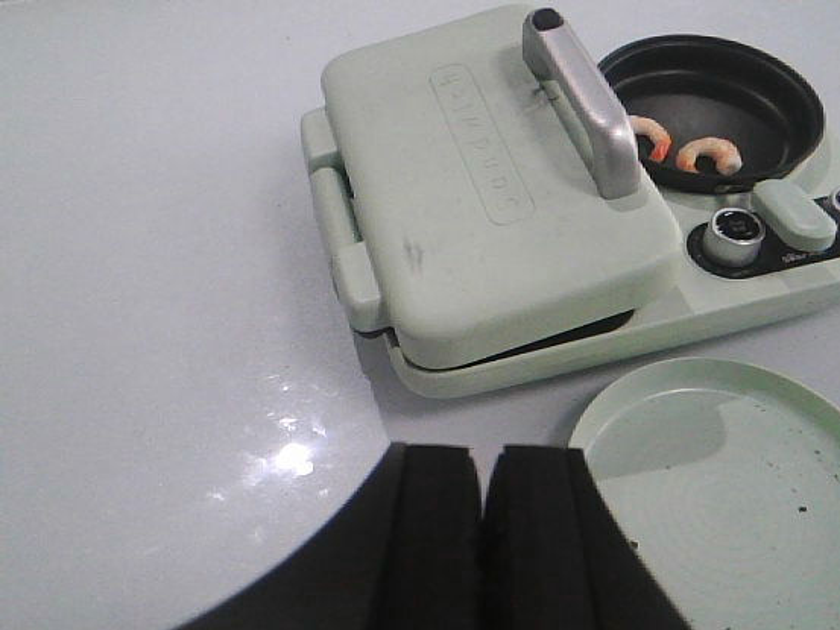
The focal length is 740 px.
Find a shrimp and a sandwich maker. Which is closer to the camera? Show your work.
Shrimp: pixel (720, 151), depth ≈ 52.3 cm
Sandwich maker: pixel (508, 239), depth ≈ 40.6 cm
Compare the depths: 40.6 < 52.3
Closer to the camera: sandwich maker
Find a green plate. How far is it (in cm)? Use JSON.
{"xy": [754, 500], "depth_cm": 42.5}
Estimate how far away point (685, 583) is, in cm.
39.5
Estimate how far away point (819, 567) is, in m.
0.402
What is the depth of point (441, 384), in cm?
41.4
